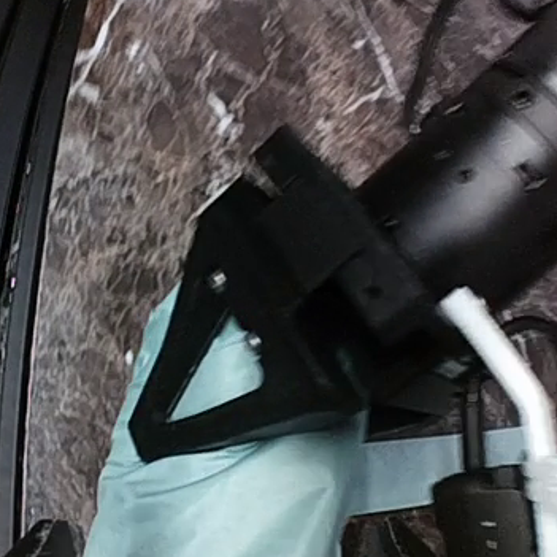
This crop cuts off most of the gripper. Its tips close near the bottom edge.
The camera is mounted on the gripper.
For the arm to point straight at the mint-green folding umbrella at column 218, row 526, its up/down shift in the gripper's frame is 1.1 inches down.
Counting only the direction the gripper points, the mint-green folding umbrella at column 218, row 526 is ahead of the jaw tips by 1.1 inches.
